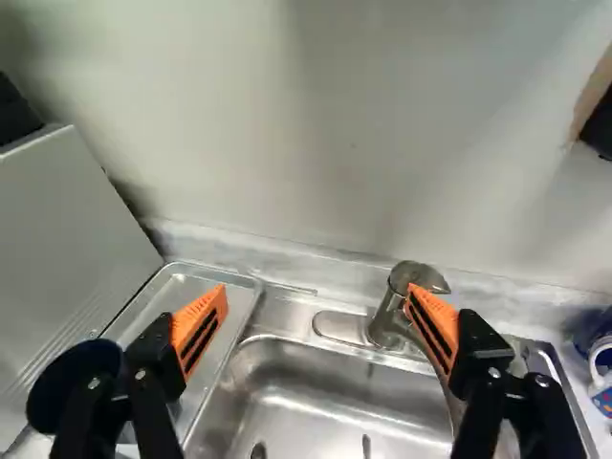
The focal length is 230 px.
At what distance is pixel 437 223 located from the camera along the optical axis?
1.202 feet

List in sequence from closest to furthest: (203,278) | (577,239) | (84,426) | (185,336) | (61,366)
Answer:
(84,426), (185,336), (61,366), (577,239), (203,278)

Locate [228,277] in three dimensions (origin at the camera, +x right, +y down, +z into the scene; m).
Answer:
(-0.188, 0.083, 0.500)

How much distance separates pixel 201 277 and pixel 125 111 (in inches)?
13.15

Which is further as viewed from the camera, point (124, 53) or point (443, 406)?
point (443, 406)

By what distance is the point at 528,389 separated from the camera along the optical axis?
0.099 meters

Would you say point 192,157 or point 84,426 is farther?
point 192,157

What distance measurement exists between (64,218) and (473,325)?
481 millimetres

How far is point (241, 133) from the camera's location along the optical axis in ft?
1.096

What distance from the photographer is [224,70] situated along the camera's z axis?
0.283 m

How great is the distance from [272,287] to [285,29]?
425 mm

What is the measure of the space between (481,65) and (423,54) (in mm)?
60

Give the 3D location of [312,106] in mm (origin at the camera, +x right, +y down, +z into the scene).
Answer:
(-3, -169, 289)

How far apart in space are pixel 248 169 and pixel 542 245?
0.482 metres

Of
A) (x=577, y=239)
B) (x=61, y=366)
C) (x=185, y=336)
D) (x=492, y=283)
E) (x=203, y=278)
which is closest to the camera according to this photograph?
(x=185, y=336)

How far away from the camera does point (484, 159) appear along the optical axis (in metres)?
0.287

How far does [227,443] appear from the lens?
1.427ft

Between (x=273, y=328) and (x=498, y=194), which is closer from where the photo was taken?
(x=498, y=194)

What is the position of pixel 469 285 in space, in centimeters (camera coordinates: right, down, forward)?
(27.9, 8.2, 40.8)

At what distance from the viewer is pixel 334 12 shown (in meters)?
0.226

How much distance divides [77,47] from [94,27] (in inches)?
1.88

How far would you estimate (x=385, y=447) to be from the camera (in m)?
0.469

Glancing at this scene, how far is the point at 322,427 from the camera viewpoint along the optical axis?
0.489 meters
